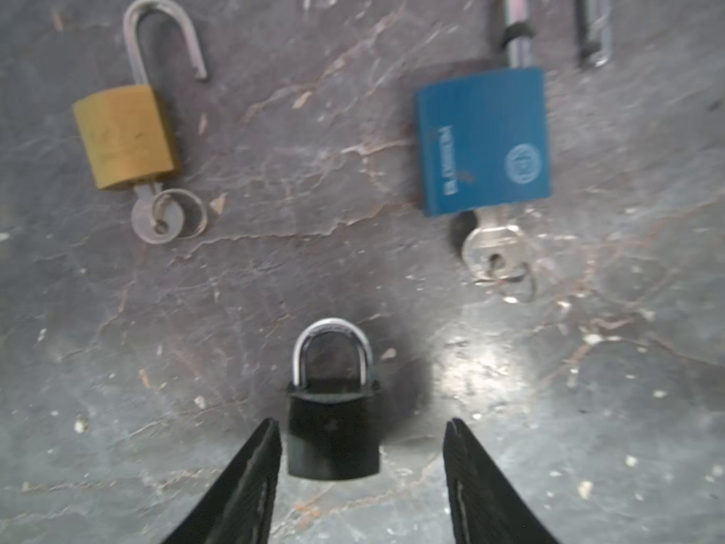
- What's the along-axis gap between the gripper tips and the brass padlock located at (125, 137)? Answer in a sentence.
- That'd be 4 cm.
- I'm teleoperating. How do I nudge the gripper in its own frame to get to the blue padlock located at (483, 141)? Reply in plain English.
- 4 cm to the right, 8 cm up and 3 cm forward in the hand's frame.
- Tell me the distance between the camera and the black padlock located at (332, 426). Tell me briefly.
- Approximately 10 cm.
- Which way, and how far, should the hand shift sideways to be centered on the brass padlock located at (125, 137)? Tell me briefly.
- Estimate: 7 cm to the left.
